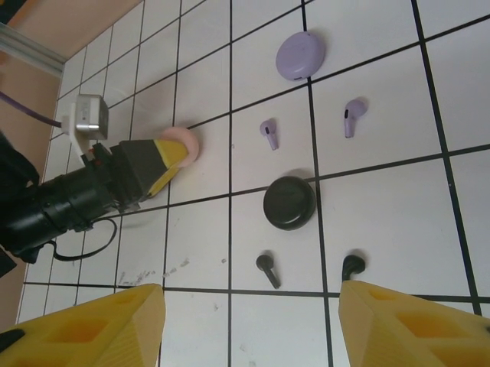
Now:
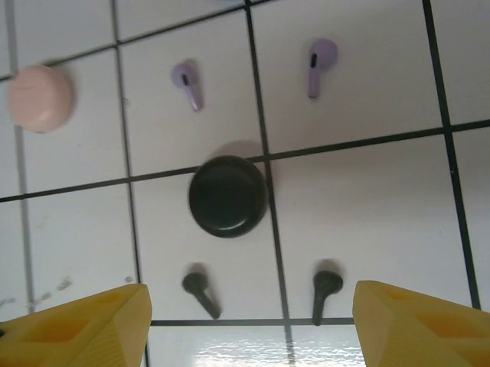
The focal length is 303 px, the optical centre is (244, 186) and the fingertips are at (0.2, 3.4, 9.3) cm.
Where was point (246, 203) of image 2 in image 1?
[299, 206]
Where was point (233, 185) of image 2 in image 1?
[291, 194]
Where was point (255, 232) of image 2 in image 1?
[306, 227]
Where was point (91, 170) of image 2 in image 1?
[208, 189]
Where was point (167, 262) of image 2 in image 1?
[248, 249]
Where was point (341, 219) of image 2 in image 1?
[366, 220]
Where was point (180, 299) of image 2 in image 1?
[255, 274]
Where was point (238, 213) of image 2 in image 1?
[294, 213]
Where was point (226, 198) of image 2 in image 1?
[286, 202]
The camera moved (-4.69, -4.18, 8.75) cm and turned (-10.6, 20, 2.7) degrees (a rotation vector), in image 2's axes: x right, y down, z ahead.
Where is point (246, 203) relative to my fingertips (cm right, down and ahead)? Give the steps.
Same point in image 1: (299, 206)
Lens distortion: small
Corrected for the turn = (299, 206) rotated by (10.6, -20, -2.7) degrees = (191, 149)
Disparity in x = 191 − 246 = -55 px
Pixels from centre = 191 − 244 = -53 px
Depth = (focal length × move right − pixels from centre × move ahead) / disparity = (303 × (-4.69) − (-53) × 8.75) / (-55) = (-1421.07 − (-463.75)) / (-55) = -957.32 / (-55) = 17.4 cm
Right of the camera = (x − centre x) × depth / focal length = (246 − 244) × 17.4 / 303 = 0.1 cm
Down from the camera = (y − centre y) × depth / focal length = (203 − 186) × 17.4 / 303 = 1.0 cm
Offset = (right, down, depth) − fingertips = (0.1, 1.0, 17.4) − (0.2, 3.4, 9.3) = (-0.1, -2.4, 8.1) cm
Would closing now pinch that exact spot? no
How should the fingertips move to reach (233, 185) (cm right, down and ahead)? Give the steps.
Same point in image 1: (291, 194)
Lens distortion: small
Corrected for the turn = (291, 194) rotated by (10.6, -20, -2.7) degrees = (183, 137)
Disparity in x = 183 − 233 = -50 px
Pixels from centre = 183 − 244 = -61 px
Depth = (focal length × move right − pixels from centre × move ahead) / disparity = (303 × (-4.69) − (-61) × 8.75) / (-50) = (-1421.07 − (-533.75)) / (-50) = -887.32 / (-50) = 17.7 cm
Right of the camera = (x − centre x) × depth / focal length = (233 − 244) × 17.7 / 303 = -0.6 cm
Down from the camera = (y − centre y) × depth / focal length = (185 − 186) × 17.7 / 303 = -0.1 cm
Offset = (right, down, depth) − fingertips = (-0.6, -0.1, 17.7) − (0.2, 3.4, 9.3) = (-0.8, -3.5, 8.4) cm
Would closing now pinch that exact spot? no
